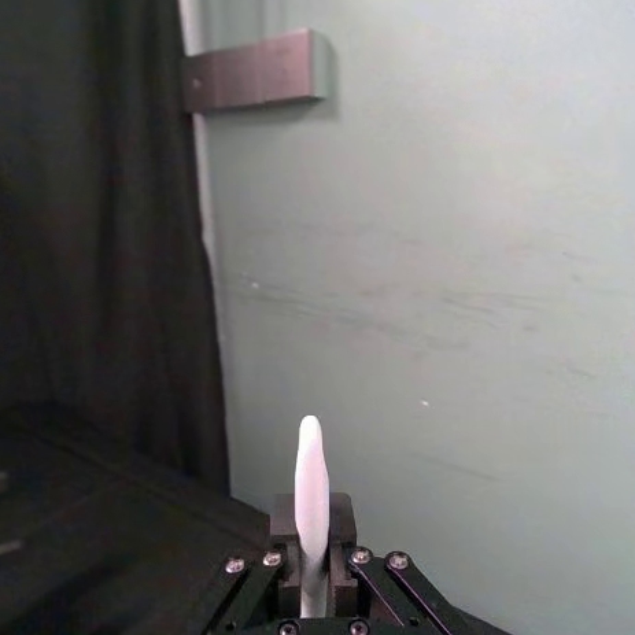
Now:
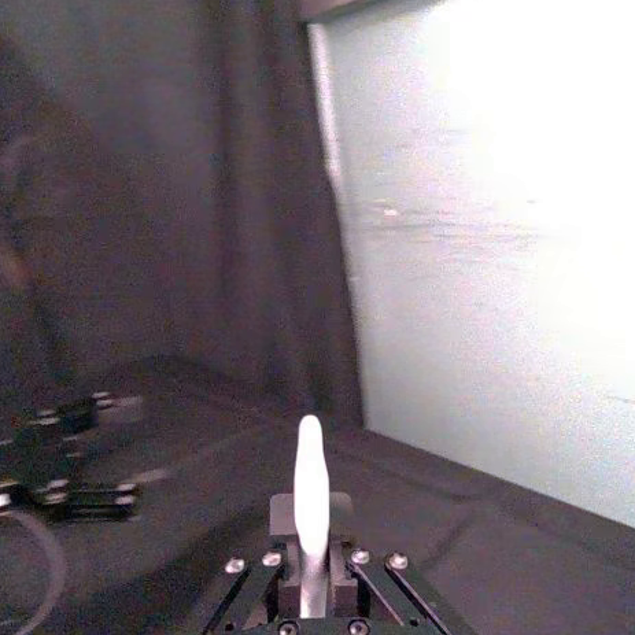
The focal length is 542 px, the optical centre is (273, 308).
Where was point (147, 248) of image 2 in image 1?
[28, 302]
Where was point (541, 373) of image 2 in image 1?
[369, 433]
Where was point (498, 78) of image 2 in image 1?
[343, 191]
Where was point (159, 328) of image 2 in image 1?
[35, 376]
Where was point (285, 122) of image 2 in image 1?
[168, 197]
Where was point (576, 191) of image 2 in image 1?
[397, 291]
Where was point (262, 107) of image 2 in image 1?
[147, 181]
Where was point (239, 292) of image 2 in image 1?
[116, 345]
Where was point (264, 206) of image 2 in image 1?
[143, 269]
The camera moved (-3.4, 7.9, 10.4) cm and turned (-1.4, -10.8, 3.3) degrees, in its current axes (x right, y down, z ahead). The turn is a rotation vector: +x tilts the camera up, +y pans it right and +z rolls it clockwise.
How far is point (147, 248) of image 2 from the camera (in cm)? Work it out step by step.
Same point in image 1: (28, 302)
Lens distortion: small
With the camera's turn undone = (28, 302) rotated by (1.4, 10.8, -3.3) degrees = (142, 300)
Disparity in y = 300 − 248 = 52 px
Pixels from centre = 300 − 308 = -8 px
Depth = (focal length × move down − pixels from centre × move ahead) ÷ disparity = (542 × 7.9 − (-8) × 10.4) ÷ 52 = (4281.8 − (-83.2)) ÷ 52 = 4365 ÷ 52 = 83.9 cm
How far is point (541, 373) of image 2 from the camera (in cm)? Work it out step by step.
Same point in image 1: (369, 433)
Lens distortion: small
With the camera's turn undone = (369, 433) rotated by (1.4, 10.8, -3.3) degrees = (486, 416)
Disparity in x = 486 − 541 = -55 px
Pixels from centre = 486 − 273 = 213 px
Depth = (focal length × move right − pixels from centre × move ahead) ÷ disparity = (542 × (-3.4) − 213 × 10.4) ÷ (-55) = (-1842.8 − 2215.2) ÷ (-55) = -4058 ÷ (-55) = 73.8 cm
